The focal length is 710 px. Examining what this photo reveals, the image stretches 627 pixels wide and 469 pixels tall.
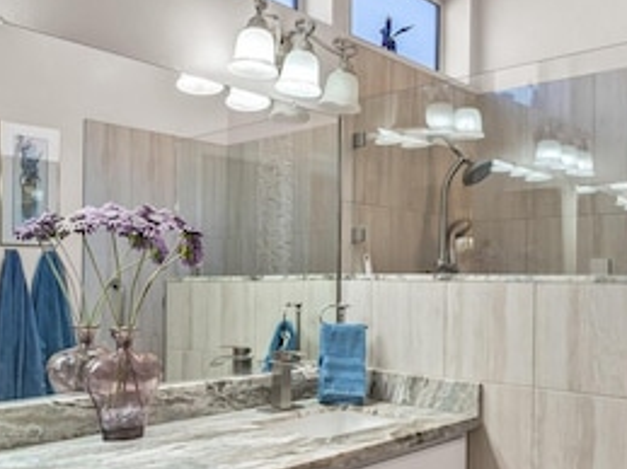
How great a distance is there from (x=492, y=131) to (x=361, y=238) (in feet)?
2.07

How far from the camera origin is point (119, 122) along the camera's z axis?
80.0 inches

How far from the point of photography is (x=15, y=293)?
1.77m

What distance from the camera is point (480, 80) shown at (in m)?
2.80

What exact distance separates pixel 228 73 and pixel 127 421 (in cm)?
119

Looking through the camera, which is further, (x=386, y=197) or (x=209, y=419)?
(x=386, y=197)

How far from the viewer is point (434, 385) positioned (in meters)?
2.35

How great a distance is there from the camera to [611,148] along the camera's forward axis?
2.37m

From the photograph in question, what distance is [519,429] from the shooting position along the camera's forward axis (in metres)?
2.15

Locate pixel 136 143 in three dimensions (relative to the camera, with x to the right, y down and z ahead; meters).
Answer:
(-0.51, -0.25, 2.07)

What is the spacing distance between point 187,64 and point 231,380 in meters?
1.03

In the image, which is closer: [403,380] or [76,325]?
[76,325]

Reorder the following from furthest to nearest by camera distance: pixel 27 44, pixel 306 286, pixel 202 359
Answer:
pixel 306 286
pixel 202 359
pixel 27 44

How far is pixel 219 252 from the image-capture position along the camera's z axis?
2.26 meters

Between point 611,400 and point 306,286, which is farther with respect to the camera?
point 306,286

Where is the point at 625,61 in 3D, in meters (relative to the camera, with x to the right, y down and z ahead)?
(1.02, -0.56, 2.38)

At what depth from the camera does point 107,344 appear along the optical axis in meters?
1.92

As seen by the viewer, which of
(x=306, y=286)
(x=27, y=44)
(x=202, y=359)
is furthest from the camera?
(x=306, y=286)

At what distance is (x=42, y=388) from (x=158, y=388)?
32cm

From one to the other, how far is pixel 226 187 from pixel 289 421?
78cm

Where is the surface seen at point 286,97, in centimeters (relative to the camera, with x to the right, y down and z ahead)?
(-9, -48, 257)

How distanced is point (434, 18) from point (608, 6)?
0.79m

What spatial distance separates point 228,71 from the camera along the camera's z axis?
7.90 ft
